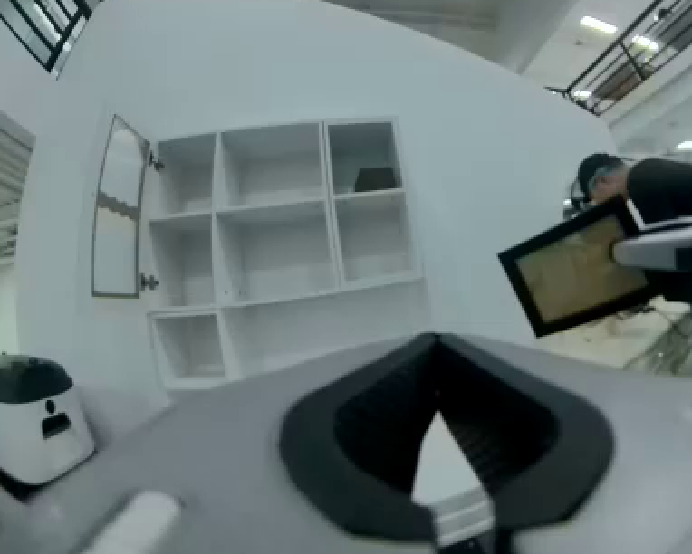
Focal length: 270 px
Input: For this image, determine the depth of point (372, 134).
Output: about 1.06 meters
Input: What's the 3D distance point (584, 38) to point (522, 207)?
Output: about 5.62 meters
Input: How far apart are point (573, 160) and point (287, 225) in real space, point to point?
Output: about 1.71 meters
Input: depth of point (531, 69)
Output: about 3.27 meters
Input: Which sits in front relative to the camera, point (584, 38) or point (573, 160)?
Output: point (573, 160)
